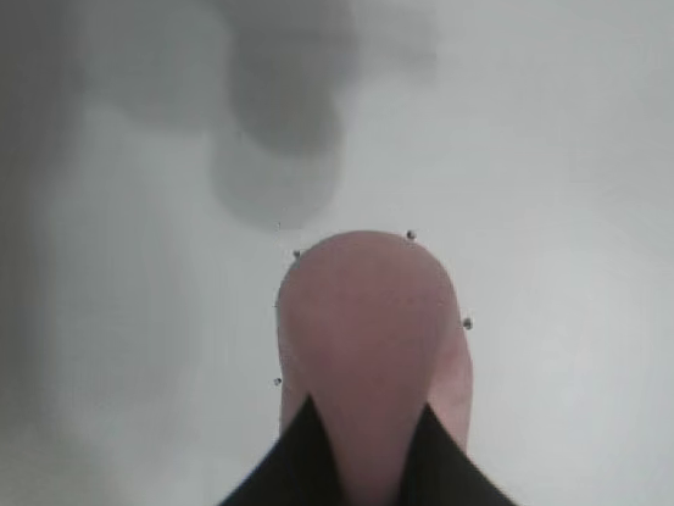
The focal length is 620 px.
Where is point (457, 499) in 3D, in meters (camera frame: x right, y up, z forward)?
(0.015, -0.030, 0.077)

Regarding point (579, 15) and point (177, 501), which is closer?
point (579, 15)

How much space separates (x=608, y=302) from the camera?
26.4 centimetres

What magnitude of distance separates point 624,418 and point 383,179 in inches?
5.96

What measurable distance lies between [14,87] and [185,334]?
0.126 m

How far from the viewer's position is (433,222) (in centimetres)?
26.3

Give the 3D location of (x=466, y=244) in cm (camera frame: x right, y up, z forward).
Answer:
(5.5, 0.4, 26.4)

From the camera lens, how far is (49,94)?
0.880 ft

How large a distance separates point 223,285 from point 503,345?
12.7 cm

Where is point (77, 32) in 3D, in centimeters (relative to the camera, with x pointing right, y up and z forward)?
(-10.5, 8.9, 26.0)

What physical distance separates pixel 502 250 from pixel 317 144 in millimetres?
90

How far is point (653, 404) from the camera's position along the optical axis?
272mm

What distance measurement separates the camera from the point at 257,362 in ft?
0.942

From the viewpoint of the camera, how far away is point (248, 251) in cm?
27.5

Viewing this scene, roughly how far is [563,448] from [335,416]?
219 millimetres

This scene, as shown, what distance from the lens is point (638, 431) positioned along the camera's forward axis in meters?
0.276

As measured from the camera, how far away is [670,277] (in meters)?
0.259

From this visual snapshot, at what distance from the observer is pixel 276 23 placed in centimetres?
25.0

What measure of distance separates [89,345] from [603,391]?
9.16 inches
